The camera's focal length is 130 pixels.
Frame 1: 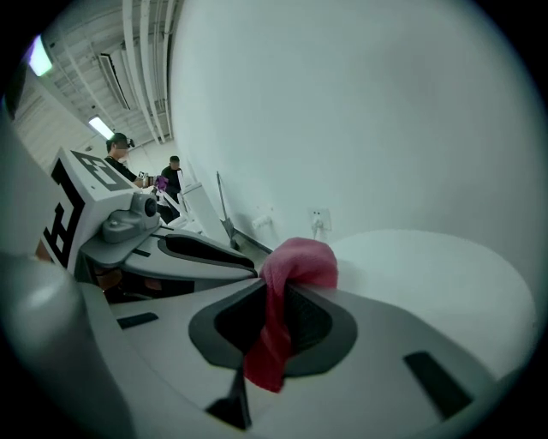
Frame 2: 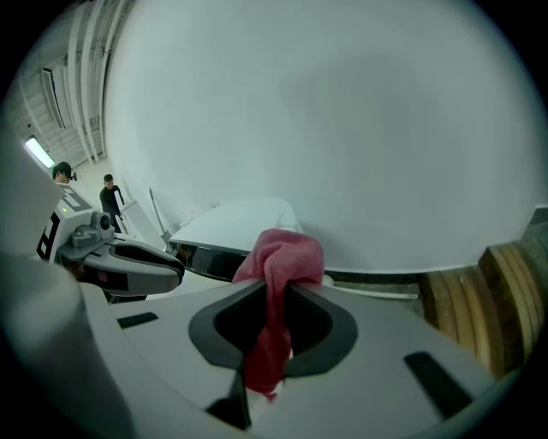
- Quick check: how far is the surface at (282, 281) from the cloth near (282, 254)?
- 2.2 cm
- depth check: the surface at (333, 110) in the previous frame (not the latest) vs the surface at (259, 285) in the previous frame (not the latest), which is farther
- The surface at (333, 110) in the previous frame (not the latest)
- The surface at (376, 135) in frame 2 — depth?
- 22.4 cm
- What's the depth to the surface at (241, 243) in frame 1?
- 134.8 cm
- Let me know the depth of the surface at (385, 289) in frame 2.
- 41.4 cm
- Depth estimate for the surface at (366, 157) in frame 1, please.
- 23.4 cm
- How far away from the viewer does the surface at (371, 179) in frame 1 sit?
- 25.0 cm
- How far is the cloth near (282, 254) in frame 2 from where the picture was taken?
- 10.1 cm
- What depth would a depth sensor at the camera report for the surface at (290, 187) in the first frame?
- 46.6 cm
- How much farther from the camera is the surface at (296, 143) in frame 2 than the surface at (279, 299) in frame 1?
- 22.0 cm
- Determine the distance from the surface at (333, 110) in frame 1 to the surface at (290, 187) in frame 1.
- 28.2 cm
